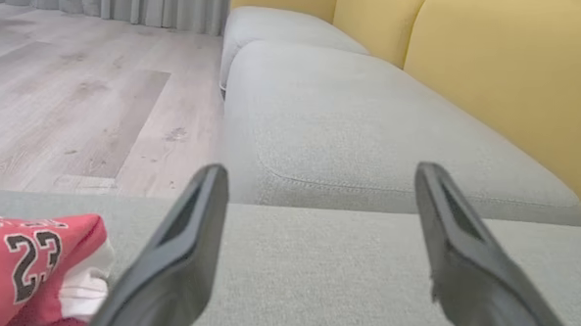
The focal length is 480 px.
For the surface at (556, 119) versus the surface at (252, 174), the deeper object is the surface at (556, 119).
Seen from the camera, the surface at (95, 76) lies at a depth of 2.06 meters.
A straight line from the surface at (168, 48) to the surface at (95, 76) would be 0.84 meters long.
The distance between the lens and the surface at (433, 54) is 1.46 meters.
